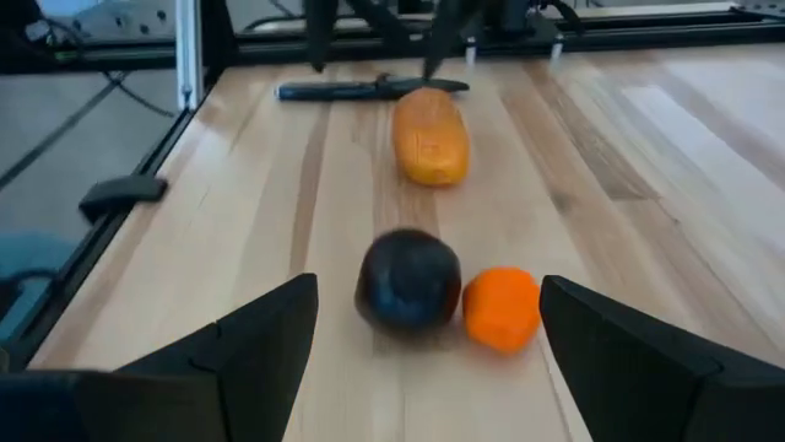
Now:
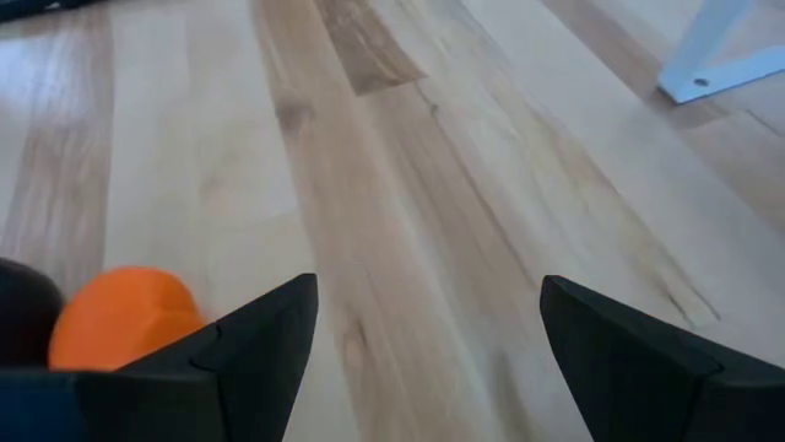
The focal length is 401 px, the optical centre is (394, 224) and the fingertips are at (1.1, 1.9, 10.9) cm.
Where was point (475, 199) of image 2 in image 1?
[724, 291]
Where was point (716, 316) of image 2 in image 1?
out of view
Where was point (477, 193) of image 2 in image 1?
[725, 287]
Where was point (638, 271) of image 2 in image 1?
out of view
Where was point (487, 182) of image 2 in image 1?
[730, 281]
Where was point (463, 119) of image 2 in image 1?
[701, 234]
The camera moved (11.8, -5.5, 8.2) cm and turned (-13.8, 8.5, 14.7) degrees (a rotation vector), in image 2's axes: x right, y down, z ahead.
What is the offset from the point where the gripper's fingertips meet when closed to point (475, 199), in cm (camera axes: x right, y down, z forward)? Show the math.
In image 1: (724, 291)
Lens distortion: small
With the camera's turn undone = (724, 291) rotated by (13.8, -8.5, -14.7) degrees = (632, 122)
Disparity in x = 632 − 475 = 157 px
Pixels from centre = 632 − 394 = 238 px
Depth = (focal length × move right − pixels from centre × move ahead) / disparity = (401 × 11.8 − 238 × 8.2) / 157 = (4731.8 − 1951.6) / 157 = 2780.2 / 157 = 17.7 cm
Right of the camera = (x − centre x) × depth / focal length = (475 − 394) × 17.7 / 401 = 3.6 cm
Down from the camera = (y − centre y) × depth / focal length = (199 − 224) × 17.7 / 401 = -1.1 cm
Offset = (right, down, depth) − fingertips = (3.6, -1.1, 17.7) − (1.1, 1.9, 10.9) = (2.5, -3.0, 6.8) cm
Would the fingertips close on that exact spot? no
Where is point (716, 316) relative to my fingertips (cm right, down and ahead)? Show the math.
In image 1: out of view, so can't triangulate
Depth by eye ≈ 13.8 cm
Right of the camera ≈ 11.3 cm
Down from the camera ≈ 3.2 cm
Offset = (right, down, depth) − fingertips = (11.3, 3.2, 13.8) − (1.1, 1.9, 10.9) = (10.2, 1.3, 2.9) cm
Would the fingertips close on that exact spot? no
